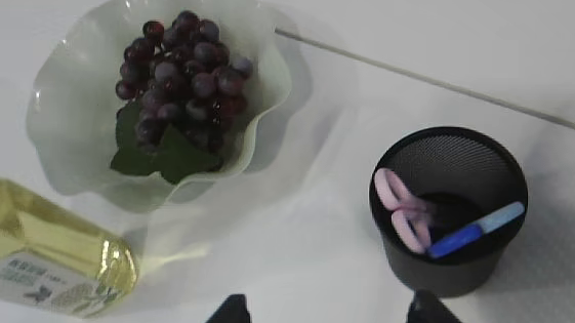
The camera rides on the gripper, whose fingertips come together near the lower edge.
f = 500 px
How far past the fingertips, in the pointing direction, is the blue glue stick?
The axial distance from the jaws to the blue glue stick is 119 millimetres.
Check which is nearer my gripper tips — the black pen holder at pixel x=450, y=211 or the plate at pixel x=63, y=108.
Of the black pen holder and the plate, the fingers are closer to the black pen holder.
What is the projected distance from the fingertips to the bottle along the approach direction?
The bottle lies ahead of the gripper tips, along the gripper axis, by 177 millimetres.
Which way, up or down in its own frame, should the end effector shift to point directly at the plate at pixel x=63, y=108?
For pointing at the plate at pixel x=63, y=108, the required vertical shift in the tool frame is down.
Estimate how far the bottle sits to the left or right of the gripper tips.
In the left-right direction, the bottle is displaced from the claw by 161 millimetres to the left.
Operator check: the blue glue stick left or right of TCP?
The side of the gripper that the blue glue stick is on is the right.
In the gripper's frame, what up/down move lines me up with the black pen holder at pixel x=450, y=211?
The gripper's vertical error to the black pen holder at pixel x=450, y=211, expressed in its own frame, is 83 millimetres down.
